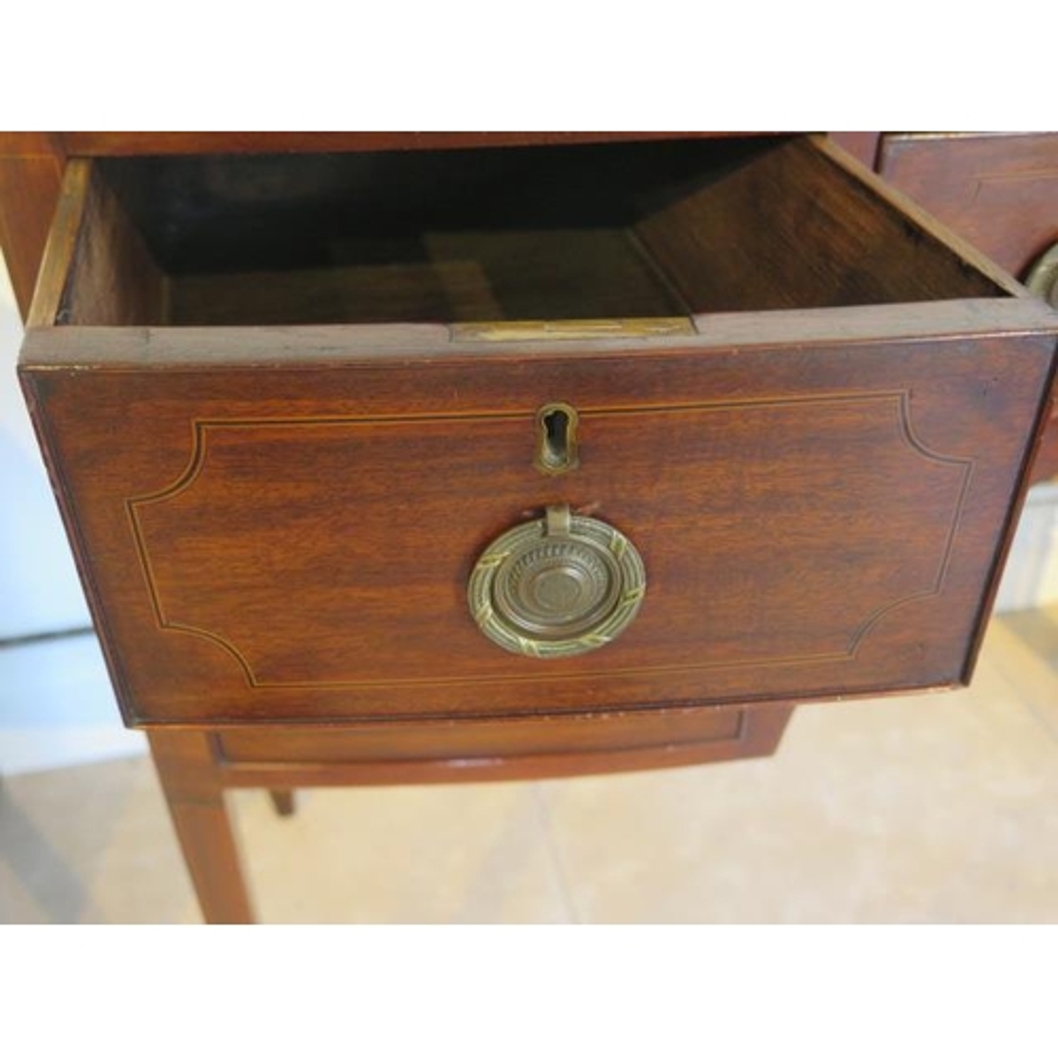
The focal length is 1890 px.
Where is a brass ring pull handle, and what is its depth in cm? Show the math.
Location: (557, 587)
Opposite edges: (470, 604), (642, 568)
Size in the image = √((642 − 470)² + (604 − 568)²) = 176 px
Real size ≈ 6.1 cm
Depth = focal length × real size ÷ size in the image = 1890 × 6.1 ÷ 176 = 65.5 cm
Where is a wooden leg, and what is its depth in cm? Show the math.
Location: (202, 824)
Opposite edges: (174, 733), (231, 923)
Size in the image = √((231 − 174)² + (923 − 733)²) = 198 px
Real size ≈ 8.4 cm
Depth = focal length × real size ÷ size in the image = 1890 × 8.4 ÷ 198 = 80.2 cm
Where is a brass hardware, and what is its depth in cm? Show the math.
Location: (576, 329)
Opposite edges: (451, 333), (692, 326)
Size in the image = √((692 − 451)² + (333 − 326)²) = 241 px
Real size ≈ 8.0 cm
Depth = focal length × real size ÷ size in the image = 1890 × 8.0 ÷ 241 = 62.7 cm
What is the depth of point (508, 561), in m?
0.65
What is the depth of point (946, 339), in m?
0.63
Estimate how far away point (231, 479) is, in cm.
63.2
